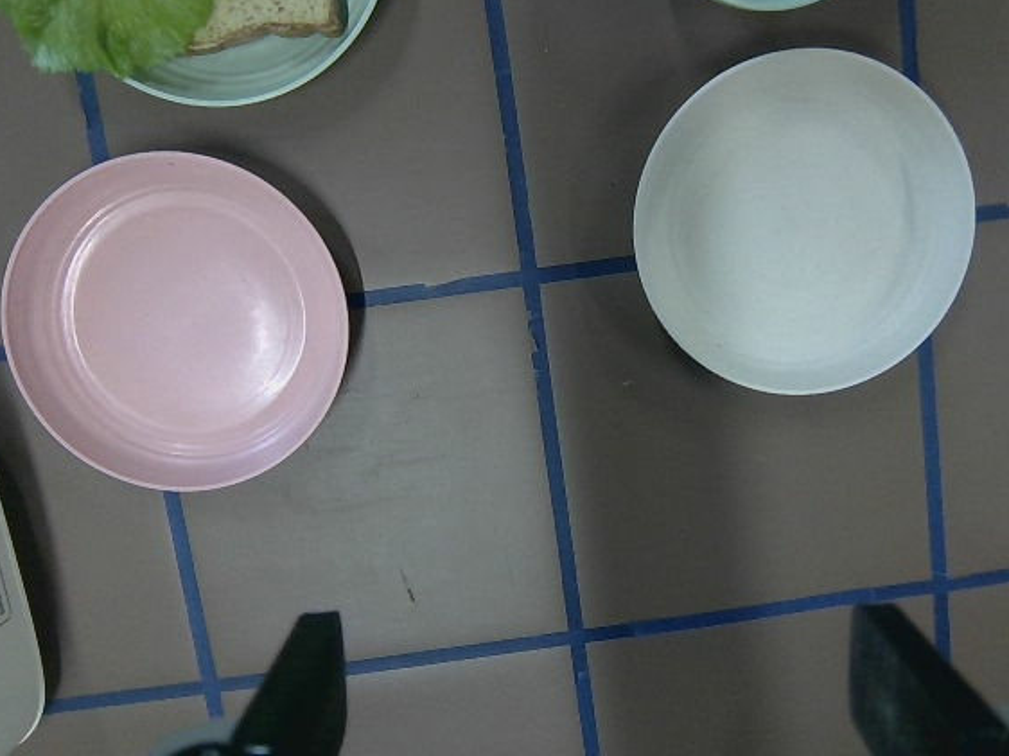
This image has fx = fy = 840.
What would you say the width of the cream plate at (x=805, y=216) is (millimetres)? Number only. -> 198
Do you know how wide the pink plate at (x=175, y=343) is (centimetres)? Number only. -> 19.6
